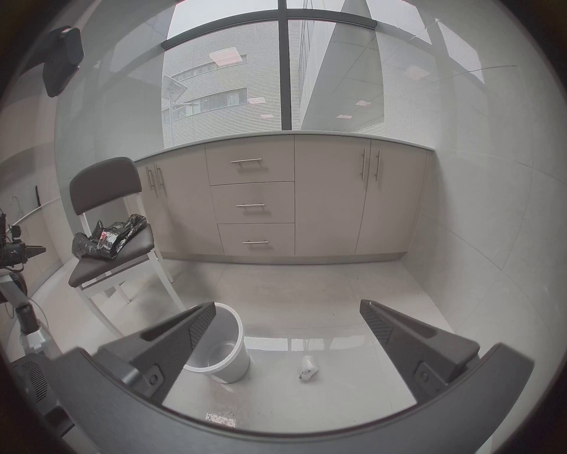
Q: I'm trying to figure out if the surface at (328, 90) or the surface at (365, 144) is closer to the camera. Which?
A: The surface at (365, 144)
Q: How far back from the lens is the surface at (413, 311)?
A: 0.591 meters
Q: From where the camera stands, is the surface at (364, 116) or the surface at (400, 164) closer?
A: The surface at (400, 164)
Q: Between the surface at (359, 337) and the surface at (244, 281), which is further from where the shot was taken?
A: The surface at (244, 281)
Q: How distant is the surface at (365, 144) from the surface at (328, 90)?
A: 0.706 meters
